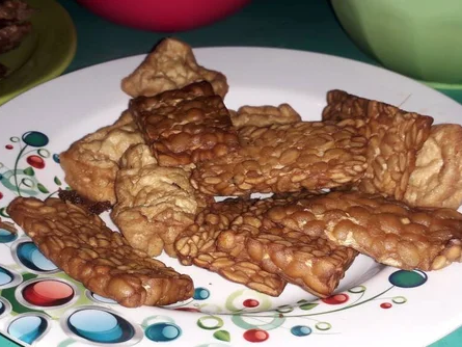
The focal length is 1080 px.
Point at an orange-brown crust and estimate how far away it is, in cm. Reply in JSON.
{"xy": [97, 254], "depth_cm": 37.7}
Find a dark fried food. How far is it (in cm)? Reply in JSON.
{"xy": [384, 229], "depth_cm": 37.5}
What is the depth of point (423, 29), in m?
0.47
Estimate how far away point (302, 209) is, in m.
0.39
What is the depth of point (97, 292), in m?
0.36
